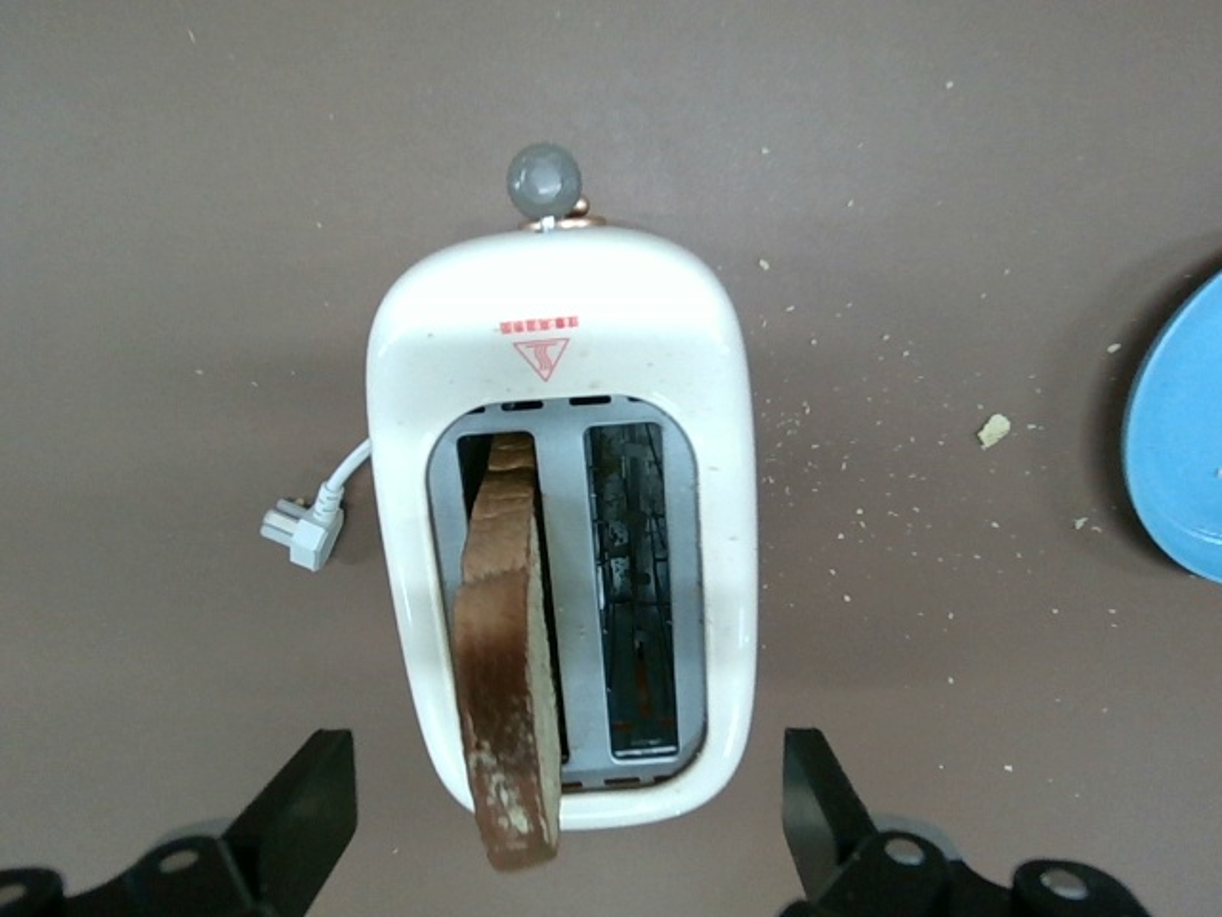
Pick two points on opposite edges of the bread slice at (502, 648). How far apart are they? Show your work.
Real size ≈ 12.0 cm
Edges: (487, 474), (521, 868)
Apparent size = sqrt((521 - 487)^2 + (868 - 474)^2) = 395 px
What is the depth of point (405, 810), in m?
0.470
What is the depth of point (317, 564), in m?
0.399
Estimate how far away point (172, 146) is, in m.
0.356
